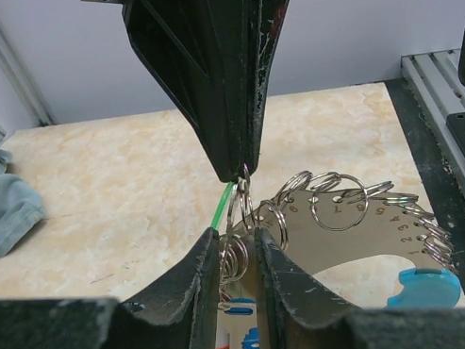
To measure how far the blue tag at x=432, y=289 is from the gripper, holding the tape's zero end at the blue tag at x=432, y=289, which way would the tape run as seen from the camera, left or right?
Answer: Left.
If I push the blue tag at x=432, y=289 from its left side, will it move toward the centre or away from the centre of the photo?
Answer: Away from the centre.
